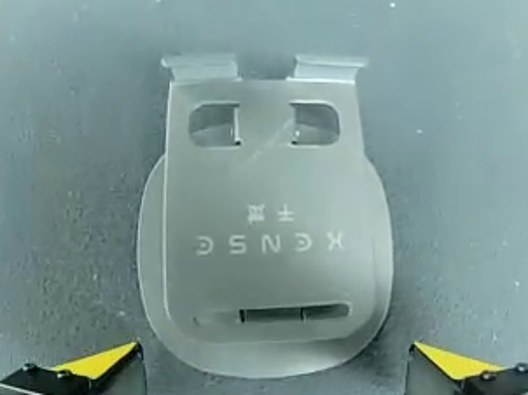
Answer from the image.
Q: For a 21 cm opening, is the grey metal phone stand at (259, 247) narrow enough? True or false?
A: True.
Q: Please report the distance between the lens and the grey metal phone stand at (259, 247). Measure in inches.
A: 3.9 in.
